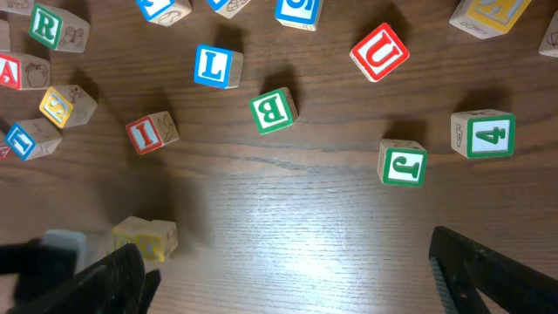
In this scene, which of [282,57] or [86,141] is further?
[86,141]

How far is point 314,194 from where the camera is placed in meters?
0.27

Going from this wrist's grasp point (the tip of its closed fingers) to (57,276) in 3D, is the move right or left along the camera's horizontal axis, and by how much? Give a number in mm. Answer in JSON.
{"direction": "left", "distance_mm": 155}

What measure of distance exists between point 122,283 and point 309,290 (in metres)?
0.26

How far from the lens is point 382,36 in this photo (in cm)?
19.6

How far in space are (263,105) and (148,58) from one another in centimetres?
12.9

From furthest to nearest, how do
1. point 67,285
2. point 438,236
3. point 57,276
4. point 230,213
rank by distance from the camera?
point 230,213, point 57,276, point 438,236, point 67,285

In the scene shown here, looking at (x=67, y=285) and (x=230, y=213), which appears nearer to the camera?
(x=67, y=285)

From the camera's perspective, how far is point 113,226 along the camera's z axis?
332 mm

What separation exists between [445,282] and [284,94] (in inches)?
6.65

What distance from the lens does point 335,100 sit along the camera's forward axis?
0.24 meters

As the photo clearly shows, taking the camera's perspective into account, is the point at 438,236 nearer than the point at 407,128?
Yes

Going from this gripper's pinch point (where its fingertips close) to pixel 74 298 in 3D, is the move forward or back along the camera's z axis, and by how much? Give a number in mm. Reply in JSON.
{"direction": "back", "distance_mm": 29}

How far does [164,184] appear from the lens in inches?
11.87

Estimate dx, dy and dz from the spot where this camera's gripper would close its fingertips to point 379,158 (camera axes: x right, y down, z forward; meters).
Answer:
(0.088, -0.033, 0.144)

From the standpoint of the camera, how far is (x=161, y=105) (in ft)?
0.91

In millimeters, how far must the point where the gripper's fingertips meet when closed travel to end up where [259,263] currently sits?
226

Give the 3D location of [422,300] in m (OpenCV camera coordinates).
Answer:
(0.145, 0.143, 0.278)

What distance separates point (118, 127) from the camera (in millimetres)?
294

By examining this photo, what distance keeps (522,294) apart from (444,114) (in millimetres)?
200

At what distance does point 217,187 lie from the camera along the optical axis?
29.0 centimetres

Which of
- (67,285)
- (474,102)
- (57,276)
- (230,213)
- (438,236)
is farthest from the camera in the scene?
(230,213)

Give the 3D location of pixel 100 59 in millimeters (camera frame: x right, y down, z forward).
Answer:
(-174, -95, 278)

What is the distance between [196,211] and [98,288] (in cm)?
23.4

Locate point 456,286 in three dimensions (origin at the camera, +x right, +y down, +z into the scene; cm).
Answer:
(5.3, 3.8, 8.2)

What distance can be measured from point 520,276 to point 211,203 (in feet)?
0.87

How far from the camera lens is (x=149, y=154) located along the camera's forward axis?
29.5cm
